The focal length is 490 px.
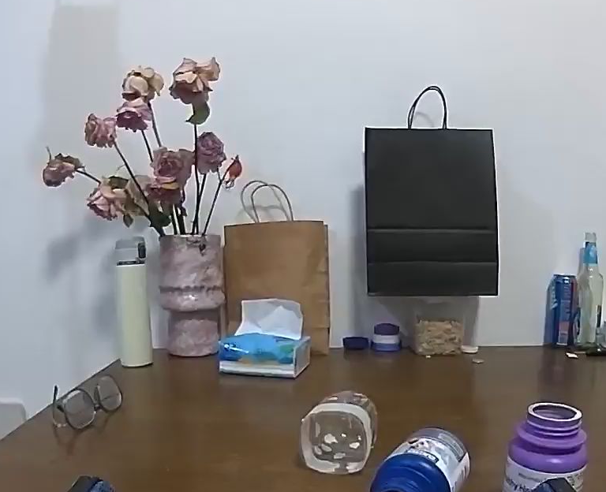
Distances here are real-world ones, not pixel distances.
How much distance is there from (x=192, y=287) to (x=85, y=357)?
36.7 cm

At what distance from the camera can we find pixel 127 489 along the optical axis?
38.7 centimetres

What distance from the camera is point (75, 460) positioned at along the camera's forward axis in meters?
0.438

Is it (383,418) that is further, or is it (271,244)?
(271,244)

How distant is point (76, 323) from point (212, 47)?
0.705m

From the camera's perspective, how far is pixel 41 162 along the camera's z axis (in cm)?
104.5

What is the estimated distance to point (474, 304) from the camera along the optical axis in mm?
1028

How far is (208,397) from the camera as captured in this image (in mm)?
667

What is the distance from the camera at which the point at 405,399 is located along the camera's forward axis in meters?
0.659

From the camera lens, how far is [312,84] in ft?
3.387

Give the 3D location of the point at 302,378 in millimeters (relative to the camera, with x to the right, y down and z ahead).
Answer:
(-1, 215, 771)

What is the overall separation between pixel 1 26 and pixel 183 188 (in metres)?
0.823

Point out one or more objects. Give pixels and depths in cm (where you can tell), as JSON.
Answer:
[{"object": "clear plastic container", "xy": [338, 439]}, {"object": "purple bottle", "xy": [544, 469]}, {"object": "blue bottle", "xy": [420, 482], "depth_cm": 30.6}, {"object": "white flask", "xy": [136, 303], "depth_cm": 85.4}, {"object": "tissue box", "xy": [266, 351], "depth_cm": 77.7}]

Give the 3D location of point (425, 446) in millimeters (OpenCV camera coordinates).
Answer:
(95, 153, 344)

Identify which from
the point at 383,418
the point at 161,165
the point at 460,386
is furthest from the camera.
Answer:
the point at 161,165

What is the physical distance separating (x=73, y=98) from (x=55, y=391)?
2.309ft

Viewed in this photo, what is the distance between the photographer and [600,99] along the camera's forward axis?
3.340 ft
